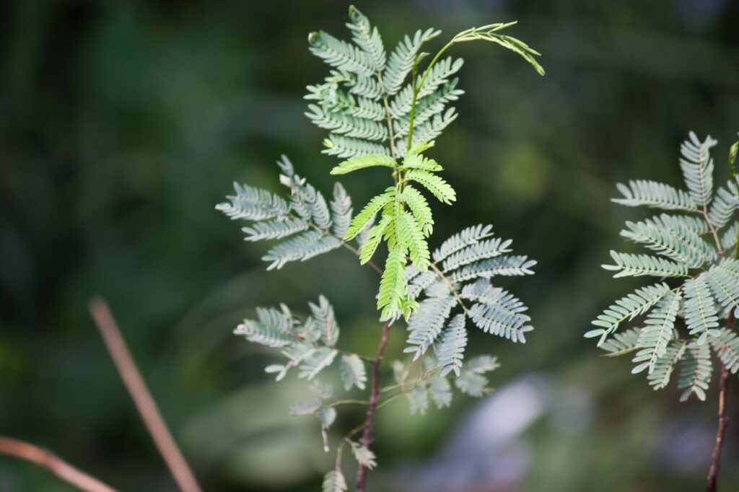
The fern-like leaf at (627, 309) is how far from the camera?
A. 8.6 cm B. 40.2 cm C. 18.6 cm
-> B
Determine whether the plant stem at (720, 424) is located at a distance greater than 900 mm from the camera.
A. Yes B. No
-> B
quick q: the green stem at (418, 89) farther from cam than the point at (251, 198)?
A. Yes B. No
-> B
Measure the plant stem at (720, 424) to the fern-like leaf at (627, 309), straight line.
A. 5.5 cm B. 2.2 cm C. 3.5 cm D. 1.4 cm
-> A
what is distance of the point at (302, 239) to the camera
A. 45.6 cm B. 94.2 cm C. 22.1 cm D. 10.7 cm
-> A
